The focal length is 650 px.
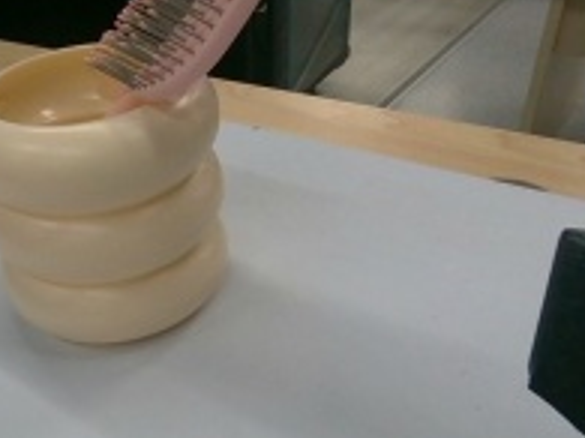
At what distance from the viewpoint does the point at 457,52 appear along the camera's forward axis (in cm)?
249.1

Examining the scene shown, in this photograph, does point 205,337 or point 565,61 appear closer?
point 205,337

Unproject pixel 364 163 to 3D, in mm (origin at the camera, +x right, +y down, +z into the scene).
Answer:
(39, -31, 395)

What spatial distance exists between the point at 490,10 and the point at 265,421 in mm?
2858

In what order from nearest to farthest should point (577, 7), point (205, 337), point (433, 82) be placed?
point (205, 337)
point (577, 7)
point (433, 82)

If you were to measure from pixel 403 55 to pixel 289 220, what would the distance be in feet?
7.351

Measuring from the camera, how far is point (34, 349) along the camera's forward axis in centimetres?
25.9

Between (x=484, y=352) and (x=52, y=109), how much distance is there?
20.6 centimetres

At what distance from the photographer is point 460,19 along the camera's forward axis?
2.767 meters

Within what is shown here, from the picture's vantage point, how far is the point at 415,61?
7.997 feet

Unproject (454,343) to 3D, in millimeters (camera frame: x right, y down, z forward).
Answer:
(63, 50, 273)

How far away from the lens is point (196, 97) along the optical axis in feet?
0.785

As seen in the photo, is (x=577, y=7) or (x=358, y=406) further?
(x=577, y=7)

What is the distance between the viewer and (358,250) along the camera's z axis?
323 mm

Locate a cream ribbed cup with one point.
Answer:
[94, 208]

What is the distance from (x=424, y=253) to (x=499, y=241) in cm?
3.6

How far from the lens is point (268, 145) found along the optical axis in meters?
0.410

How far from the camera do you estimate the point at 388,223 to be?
1.124 ft
